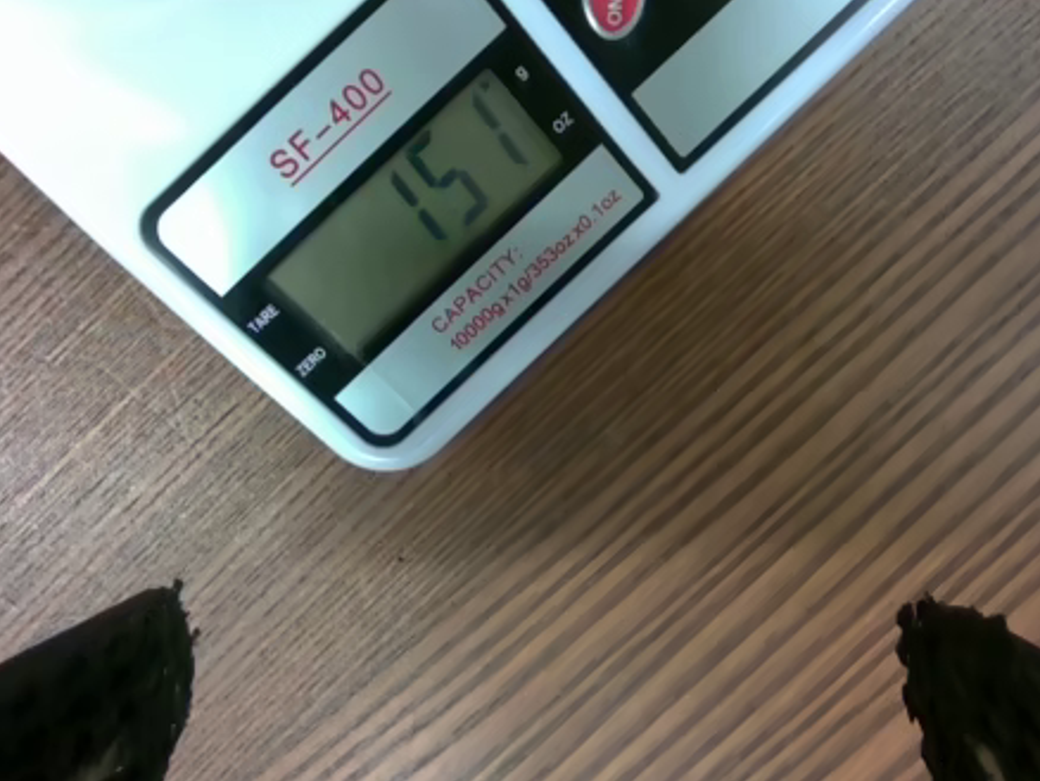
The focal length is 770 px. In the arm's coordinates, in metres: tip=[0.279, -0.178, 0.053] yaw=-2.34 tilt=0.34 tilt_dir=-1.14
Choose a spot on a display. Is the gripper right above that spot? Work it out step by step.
Display: pixel (383, 248)
Where the gripper would land: (523, 479)
Offset right in the image ≈ -0.025 m
Offset up in the image ≈ 0.048 m
Image right, in the arm's axes = (cos(yaw), sin(yaw)) = (cos(-2.34), sin(-2.34)) = (-0.696, -0.718)
Image up, in the arm's axes = (-sin(yaw), cos(yaw)) = (0.718, -0.696)
Move = offset right × image right + offset up × image up = -0.025 × (-0.696, -0.718) + 0.048 × (0.718, -0.696) = (0.052, -0.015) m
New position = tip + move = (0.279, -0.178) + (0.052, -0.015) = (0.331, -0.193) m
Length of the move = √(0.052² + (-0.015)²) = 0.054 m
Lined up (within 0.02 m)? 0.054 ≥ 0.02, so no
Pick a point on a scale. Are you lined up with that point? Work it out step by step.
Scale: pixel (378, 134)
Where the gripper would land: (523, 479)
Offset right in the image ≈ -0.025 m
Offset up in the image ≈ 0.066 m
Image right, in the arm's axes = (cos(yaw), sin(yaw)) = (cos(-2.34), sin(-2.34)) = (-0.696, -0.718)
Image up, in the arm's axes = (-sin(yaw), cos(yaw)) = (0.718, -0.696)
Move = offset right × image right + offset up × image up = -0.025 × (-0.696, -0.718) + 0.066 × (0.718, -0.696) = (0.065, -0.028) m
New position = tip + move = (0.279, -0.178) + (0.065, -0.028) = (0.344, -0.206) m
Length of the move = √(0.065² + (-0.028)²) = 0.071 m
Lined up (within 0.02 m)? 0.071 ≥ 0.02, so no
